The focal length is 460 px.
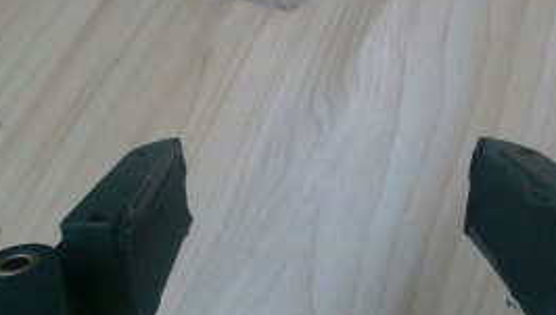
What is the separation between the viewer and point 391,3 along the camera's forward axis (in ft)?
0.692

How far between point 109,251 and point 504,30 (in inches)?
7.00

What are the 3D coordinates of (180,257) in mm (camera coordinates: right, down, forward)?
(-42, 44, 197)

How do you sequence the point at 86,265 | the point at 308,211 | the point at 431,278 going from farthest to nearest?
the point at 308,211
the point at 431,278
the point at 86,265

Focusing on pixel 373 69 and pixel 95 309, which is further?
pixel 373 69

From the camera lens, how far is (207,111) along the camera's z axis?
0.738 feet

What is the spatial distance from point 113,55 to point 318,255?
0.175 meters

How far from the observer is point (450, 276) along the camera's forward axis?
154mm

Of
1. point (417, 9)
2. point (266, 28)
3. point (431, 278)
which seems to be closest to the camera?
point (431, 278)

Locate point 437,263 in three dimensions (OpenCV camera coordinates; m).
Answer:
(0.057, 0.038, 0.157)

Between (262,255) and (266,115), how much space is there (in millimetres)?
65

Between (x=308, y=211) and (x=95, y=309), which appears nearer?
(x=95, y=309)

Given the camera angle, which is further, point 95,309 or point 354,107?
point 354,107

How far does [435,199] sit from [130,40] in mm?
195

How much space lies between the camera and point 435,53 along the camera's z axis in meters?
0.192

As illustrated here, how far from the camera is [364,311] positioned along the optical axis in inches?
6.29

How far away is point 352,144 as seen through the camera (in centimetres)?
18.9

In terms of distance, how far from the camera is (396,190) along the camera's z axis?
0.174 meters

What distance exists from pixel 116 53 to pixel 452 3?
0.604 feet

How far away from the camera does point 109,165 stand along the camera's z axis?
0.768ft

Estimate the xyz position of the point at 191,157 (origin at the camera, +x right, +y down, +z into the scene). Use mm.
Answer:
(-41, 0, 217)

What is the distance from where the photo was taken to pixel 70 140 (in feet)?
0.830

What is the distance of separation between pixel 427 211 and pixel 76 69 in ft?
0.719
